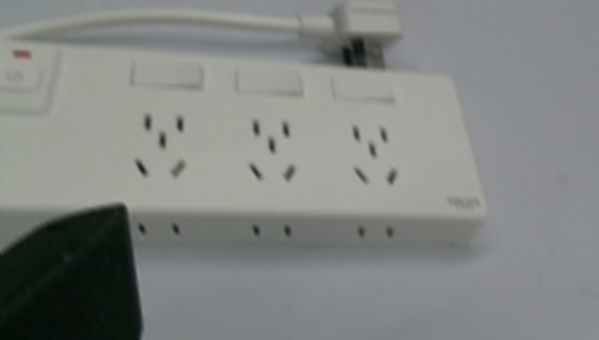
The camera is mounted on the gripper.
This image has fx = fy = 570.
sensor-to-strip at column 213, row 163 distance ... 9 inches
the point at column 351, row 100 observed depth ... 10 inches
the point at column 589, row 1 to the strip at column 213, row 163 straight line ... 12 inches
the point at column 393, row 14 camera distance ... 12 inches
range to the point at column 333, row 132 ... 10 inches
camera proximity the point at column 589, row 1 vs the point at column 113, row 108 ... The point at column 113, row 108
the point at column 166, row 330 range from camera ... 8 inches
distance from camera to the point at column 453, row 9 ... 14 inches
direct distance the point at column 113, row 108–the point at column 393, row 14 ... 6 inches
